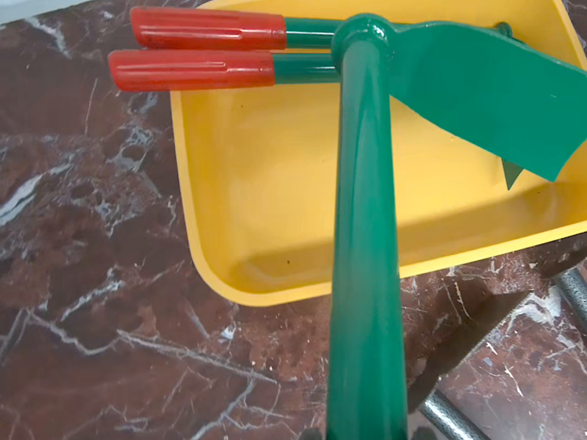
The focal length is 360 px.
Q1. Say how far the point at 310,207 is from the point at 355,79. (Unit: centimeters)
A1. 19.5

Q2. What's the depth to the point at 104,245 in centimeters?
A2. 36.5

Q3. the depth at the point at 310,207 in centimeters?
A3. 34.4

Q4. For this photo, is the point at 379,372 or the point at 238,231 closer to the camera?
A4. point at 379,372

